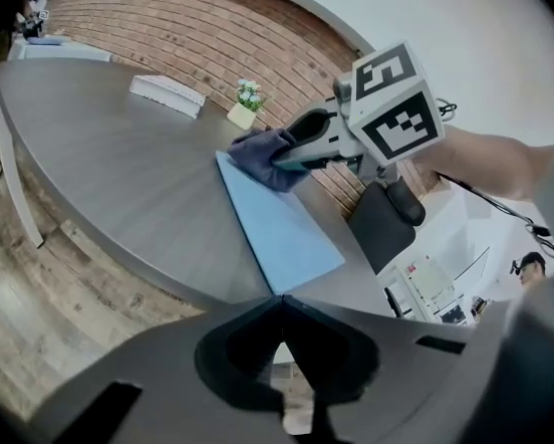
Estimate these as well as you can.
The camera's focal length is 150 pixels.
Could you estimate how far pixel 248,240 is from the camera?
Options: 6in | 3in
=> 6in
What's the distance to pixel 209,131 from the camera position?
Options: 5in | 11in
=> 11in
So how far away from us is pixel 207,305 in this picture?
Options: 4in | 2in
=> 4in
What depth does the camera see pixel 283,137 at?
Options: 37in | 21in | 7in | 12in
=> 7in
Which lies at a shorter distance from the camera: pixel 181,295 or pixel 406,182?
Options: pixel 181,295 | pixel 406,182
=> pixel 181,295
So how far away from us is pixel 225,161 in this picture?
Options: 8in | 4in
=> 8in
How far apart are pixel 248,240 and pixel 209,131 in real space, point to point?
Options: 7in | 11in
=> 11in
